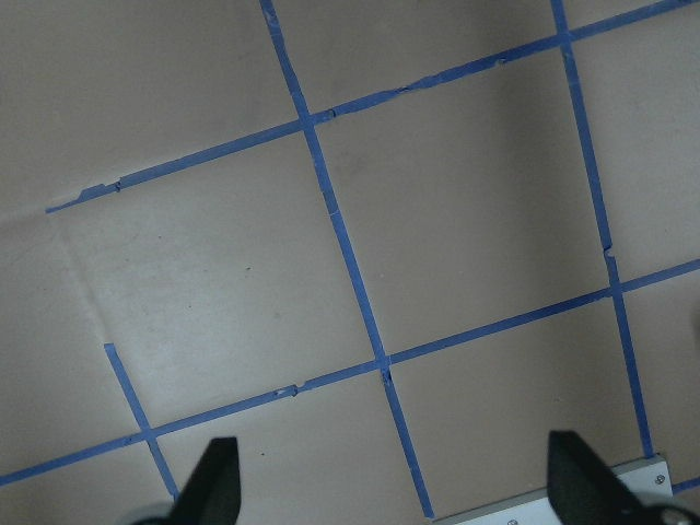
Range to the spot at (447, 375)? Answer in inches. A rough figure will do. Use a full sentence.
Measured from the camera, the spot at (447, 375) is 20 in away.
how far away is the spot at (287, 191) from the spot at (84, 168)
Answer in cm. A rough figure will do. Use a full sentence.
Measured point to point, the spot at (84, 168) and the spot at (287, 191) are 18 cm apart.
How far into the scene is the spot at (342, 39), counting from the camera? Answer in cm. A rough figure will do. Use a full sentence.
The camera sees the spot at (342, 39) at a depth of 43 cm.
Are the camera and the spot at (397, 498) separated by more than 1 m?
No.
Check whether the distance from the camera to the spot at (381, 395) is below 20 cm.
No.
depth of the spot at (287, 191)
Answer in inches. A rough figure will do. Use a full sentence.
In this image, the depth of the spot at (287, 191) is roughly 18 in.
